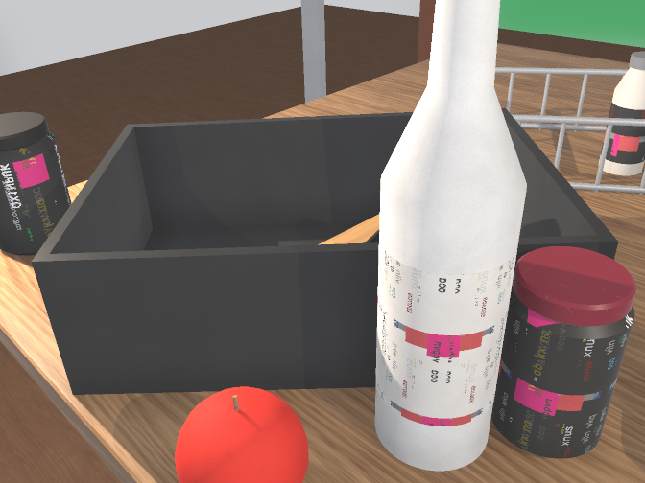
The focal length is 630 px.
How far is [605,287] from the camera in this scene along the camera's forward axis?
14.21 inches

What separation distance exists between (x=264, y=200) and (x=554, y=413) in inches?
14.82

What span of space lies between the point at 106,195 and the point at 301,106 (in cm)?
54.9

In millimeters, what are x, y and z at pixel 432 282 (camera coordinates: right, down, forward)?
(57, 21, 331)

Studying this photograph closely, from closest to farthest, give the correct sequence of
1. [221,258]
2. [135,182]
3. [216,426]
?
[216,426] → [221,258] → [135,182]

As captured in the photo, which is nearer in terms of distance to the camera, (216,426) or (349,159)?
(216,426)

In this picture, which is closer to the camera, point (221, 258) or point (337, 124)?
point (221, 258)

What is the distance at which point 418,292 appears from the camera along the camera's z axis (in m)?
0.338

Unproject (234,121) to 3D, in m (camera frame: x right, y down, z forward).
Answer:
(-0.088, -0.121, 0.625)

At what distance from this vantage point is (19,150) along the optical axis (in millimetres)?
588

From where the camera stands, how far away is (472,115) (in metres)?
0.301

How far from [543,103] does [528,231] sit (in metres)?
0.400

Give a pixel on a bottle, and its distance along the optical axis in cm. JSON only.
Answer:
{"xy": [633, 104], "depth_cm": 72.4}

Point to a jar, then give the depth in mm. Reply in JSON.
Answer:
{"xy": [17, 178], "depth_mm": 595}

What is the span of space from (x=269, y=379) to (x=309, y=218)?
9.96 inches

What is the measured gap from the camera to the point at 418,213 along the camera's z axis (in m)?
0.315

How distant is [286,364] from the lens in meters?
0.454

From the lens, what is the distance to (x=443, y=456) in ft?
1.298

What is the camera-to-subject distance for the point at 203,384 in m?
0.463
